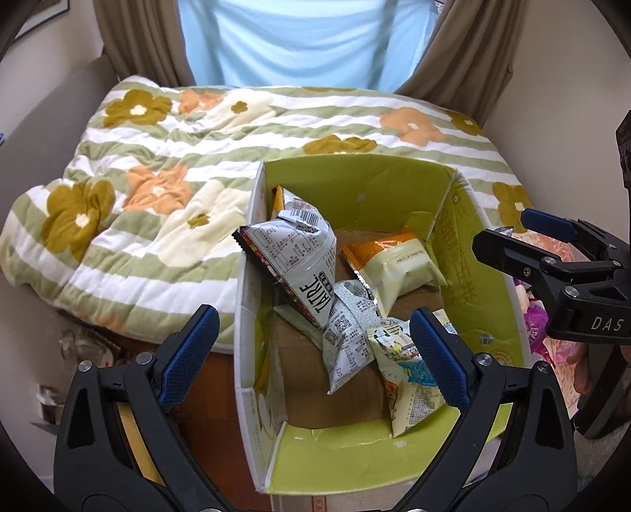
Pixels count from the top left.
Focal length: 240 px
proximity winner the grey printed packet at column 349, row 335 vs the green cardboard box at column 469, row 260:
The grey printed packet
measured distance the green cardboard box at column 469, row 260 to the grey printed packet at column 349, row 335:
16.5 cm
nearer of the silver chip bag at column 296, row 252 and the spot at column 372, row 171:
The silver chip bag at column 296, row 252
